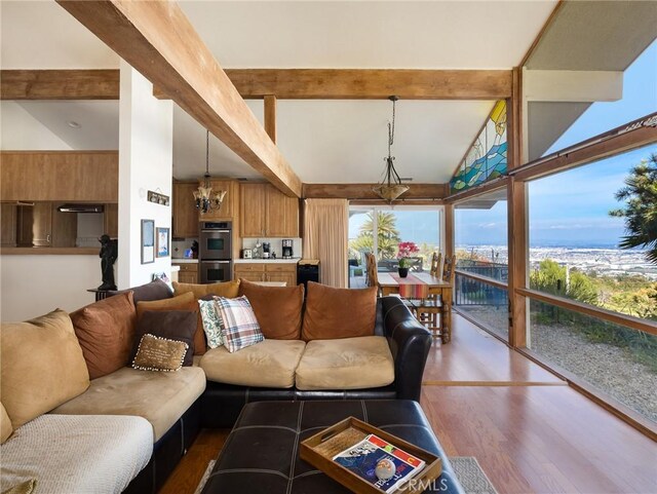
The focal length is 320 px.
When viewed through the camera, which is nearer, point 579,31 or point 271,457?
point 271,457

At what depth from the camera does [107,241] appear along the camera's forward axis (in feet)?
10.6

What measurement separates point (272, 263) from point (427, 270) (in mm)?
3203

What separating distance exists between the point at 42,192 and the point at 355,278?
16.9 feet

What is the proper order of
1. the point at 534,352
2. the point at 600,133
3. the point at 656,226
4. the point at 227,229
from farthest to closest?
1. the point at 227,229
2. the point at 534,352
3. the point at 600,133
4. the point at 656,226

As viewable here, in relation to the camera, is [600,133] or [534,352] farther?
[534,352]

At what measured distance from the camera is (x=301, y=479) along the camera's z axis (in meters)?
1.18

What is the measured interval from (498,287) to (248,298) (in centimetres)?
334

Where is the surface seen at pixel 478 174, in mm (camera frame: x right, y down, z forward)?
(2343, -1135, 4961)

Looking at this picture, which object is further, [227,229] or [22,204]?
[227,229]

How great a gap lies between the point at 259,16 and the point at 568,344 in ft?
14.2

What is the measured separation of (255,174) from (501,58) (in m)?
4.52

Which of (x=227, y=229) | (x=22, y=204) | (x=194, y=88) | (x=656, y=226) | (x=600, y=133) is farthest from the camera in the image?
(x=227, y=229)

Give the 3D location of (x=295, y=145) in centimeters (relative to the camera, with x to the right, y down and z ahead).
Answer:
(-57, -174, 545)

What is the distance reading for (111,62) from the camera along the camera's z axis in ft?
11.8

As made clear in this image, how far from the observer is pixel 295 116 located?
15.8 ft

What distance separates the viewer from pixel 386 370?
217cm

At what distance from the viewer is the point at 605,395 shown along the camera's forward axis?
2559 mm

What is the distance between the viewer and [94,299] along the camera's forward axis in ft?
11.9

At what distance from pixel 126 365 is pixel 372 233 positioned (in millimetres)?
5150

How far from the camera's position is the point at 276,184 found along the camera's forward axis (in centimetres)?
459

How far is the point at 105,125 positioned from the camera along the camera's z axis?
15.6ft

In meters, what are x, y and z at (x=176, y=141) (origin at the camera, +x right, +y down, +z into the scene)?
(-2.56, -1.78, 5.35)
